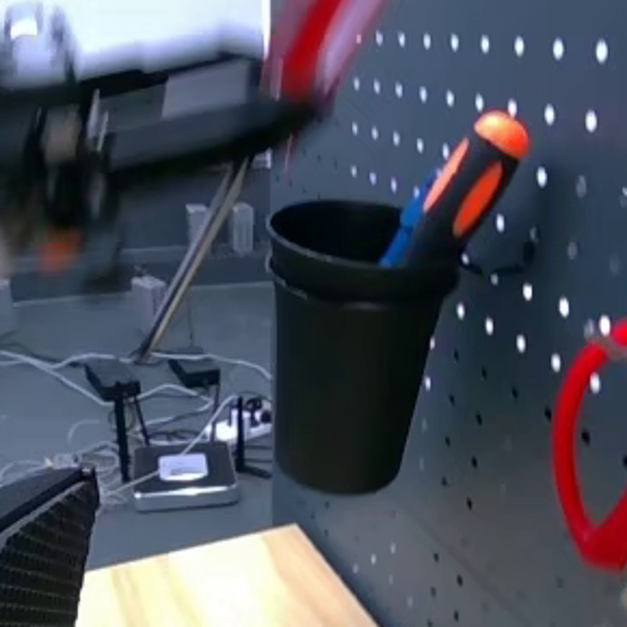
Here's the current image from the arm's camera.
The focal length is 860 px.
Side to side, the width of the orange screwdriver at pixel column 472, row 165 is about 2.4 cm.
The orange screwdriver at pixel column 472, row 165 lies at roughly 31.9 cm from the camera.
